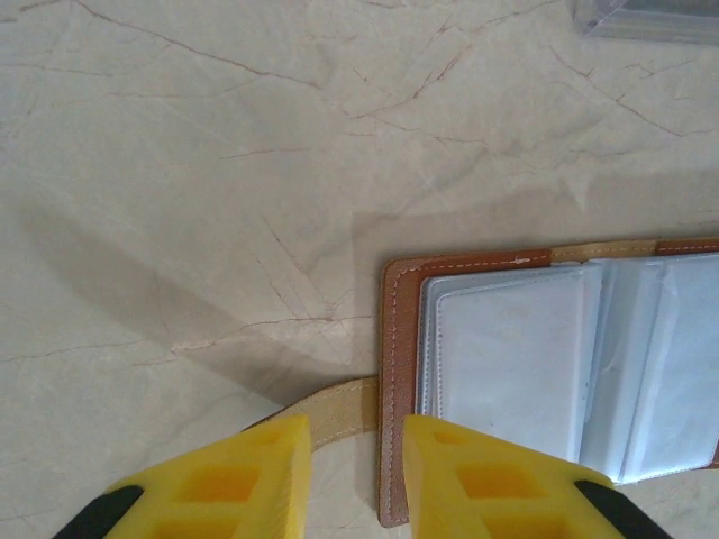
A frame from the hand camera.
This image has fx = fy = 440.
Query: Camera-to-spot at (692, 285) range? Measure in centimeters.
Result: 15.1 cm
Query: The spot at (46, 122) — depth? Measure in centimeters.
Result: 10.5 cm
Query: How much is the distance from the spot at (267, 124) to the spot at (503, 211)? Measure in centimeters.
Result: 7.8 cm
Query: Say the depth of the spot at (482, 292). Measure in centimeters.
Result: 13.8 cm
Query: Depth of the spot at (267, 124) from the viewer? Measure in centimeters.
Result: 11.7 cm
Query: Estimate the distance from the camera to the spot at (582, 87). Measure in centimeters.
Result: 13.5 cm
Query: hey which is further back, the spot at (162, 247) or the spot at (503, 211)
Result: the spot at (503, 211)
